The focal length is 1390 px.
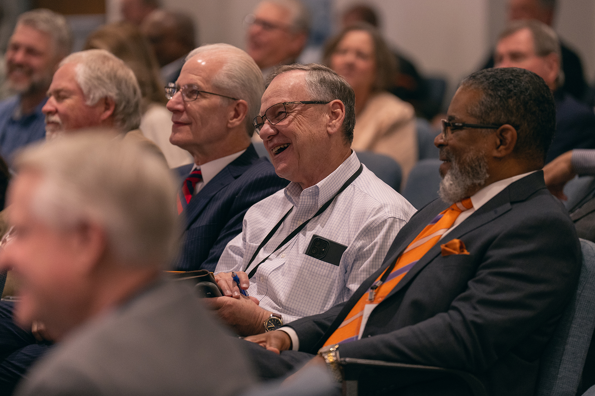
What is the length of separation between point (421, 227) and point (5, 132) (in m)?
4.94

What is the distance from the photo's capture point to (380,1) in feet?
43.9

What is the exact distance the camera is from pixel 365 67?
8.39m

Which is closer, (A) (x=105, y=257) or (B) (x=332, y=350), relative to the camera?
(A) (x=105, y=257)

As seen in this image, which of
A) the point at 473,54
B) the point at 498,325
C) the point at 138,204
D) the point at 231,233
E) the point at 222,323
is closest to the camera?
the point at 138,204

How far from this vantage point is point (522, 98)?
3825 mm

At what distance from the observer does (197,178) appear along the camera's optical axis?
559 centimetres

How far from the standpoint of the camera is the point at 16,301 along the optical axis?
16.6 feet

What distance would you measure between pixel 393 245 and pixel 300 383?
2281 millimetres

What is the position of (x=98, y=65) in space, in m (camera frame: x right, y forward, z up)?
(-0.89, 6.24, 0.60)

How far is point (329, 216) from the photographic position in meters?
4.43

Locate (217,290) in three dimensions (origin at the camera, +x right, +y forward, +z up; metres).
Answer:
(-0.24, 4.12, -0.27)

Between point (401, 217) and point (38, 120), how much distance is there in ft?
14.7

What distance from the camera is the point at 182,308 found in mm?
2015

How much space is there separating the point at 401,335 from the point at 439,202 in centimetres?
94

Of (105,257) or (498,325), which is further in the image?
(498,325)

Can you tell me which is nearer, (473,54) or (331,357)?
(331,357)

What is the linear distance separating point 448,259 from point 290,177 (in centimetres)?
114

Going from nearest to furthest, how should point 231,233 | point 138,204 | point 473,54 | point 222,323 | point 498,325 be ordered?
1. point 138,204
2. point 498,325
3. point 222,323
4. point 231,233
5. point 473,54

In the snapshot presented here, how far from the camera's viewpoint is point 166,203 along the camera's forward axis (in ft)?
6.77

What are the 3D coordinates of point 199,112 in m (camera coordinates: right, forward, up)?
(-0.39, 5.50, 0.34)

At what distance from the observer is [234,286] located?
428cm

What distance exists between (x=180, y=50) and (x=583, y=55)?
3.57 m
